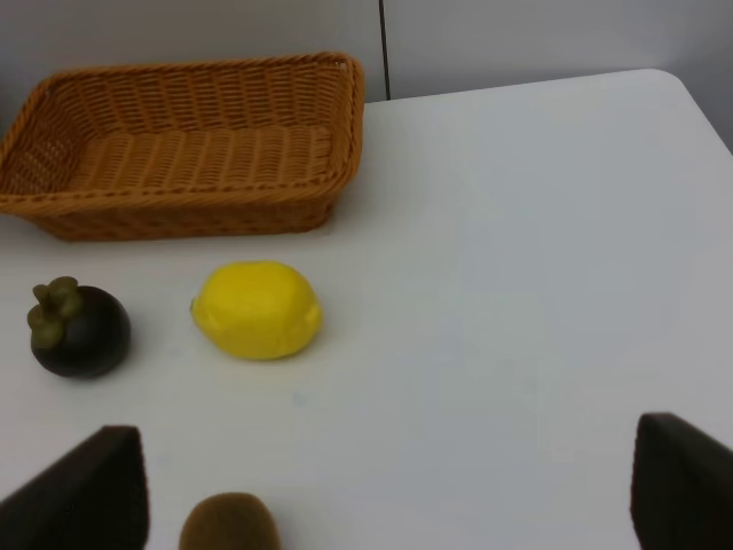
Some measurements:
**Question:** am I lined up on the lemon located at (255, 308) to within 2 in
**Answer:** Nope.

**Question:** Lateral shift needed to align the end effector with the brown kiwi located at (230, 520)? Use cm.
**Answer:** Left: 7.1 cm.

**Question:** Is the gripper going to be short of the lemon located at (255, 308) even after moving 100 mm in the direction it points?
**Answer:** Yep.

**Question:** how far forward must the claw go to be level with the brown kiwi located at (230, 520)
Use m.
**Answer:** 0.176 m.

